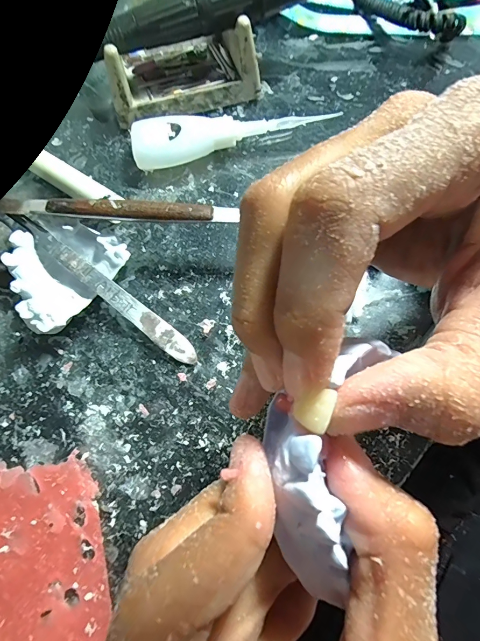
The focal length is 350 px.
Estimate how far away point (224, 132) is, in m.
0.211
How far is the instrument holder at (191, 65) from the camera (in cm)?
22.9
